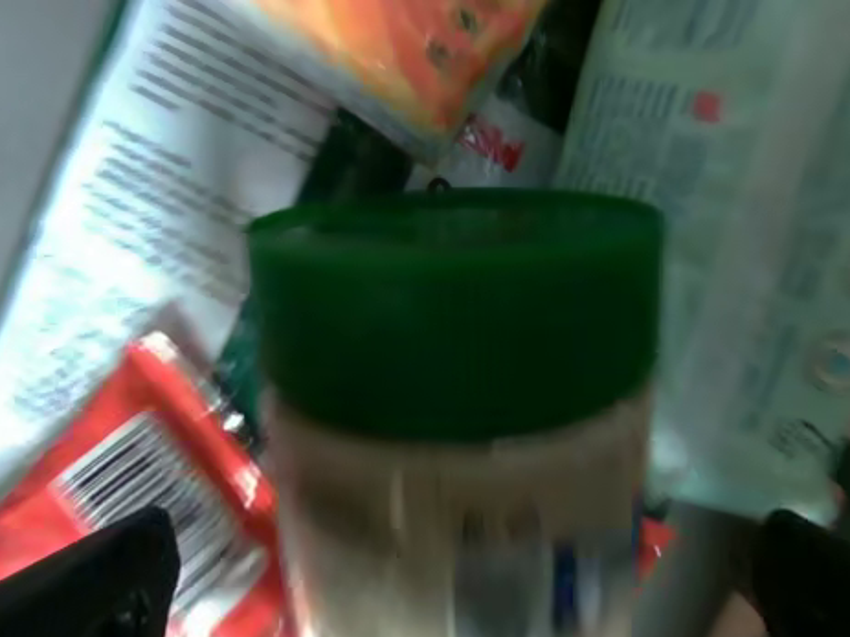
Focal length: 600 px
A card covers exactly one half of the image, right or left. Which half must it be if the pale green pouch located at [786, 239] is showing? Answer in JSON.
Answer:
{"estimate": "left"}
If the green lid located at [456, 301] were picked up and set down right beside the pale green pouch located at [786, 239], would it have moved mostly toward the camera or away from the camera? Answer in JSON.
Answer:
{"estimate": "away from the camera"}
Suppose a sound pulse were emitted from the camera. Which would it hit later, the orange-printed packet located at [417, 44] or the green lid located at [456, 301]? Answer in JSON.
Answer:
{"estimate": "the orange-printed packet"}
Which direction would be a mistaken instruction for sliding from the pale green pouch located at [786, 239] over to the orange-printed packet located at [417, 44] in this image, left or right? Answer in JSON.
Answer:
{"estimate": "right"}
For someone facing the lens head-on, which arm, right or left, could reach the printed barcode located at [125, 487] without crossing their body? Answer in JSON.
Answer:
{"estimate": "right"}
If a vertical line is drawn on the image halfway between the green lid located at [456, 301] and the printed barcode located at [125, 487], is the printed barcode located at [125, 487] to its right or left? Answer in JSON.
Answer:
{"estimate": "left"}
